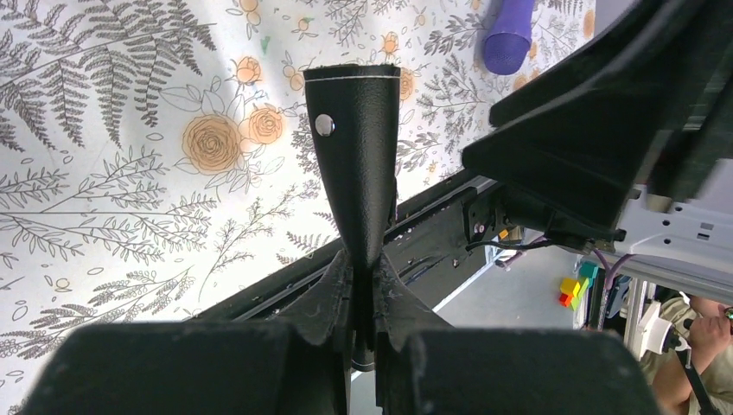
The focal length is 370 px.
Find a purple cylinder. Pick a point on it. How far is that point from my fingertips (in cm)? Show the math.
Where the fingertips would meet: at (362, 258), depth: about 14.9 cm
Purple cylinder: at (507, 45), depth: about 39.7 cm
Forward = object depth - fingertip depth = 39.7 - 14.9 = 24.8 cm
Right of the fingertips: about 15.2 cm
Down from the fingertips: about -19.7 cm
Total distance = sqrt(forward^2 + right^2 + down^2) = sqrt(24.8^2 + 15.2^2 + (-19.7)^2) = 35.1 cm
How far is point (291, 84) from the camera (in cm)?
28.4
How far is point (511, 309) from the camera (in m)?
0.609
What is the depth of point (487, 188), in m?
0.482
